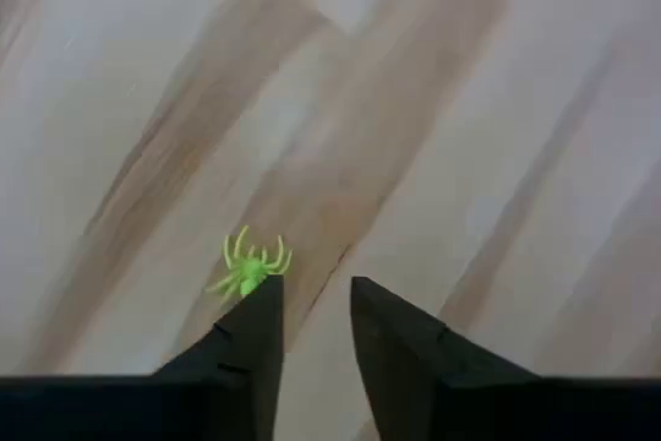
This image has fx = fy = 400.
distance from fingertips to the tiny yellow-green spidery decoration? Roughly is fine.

4 centimeters

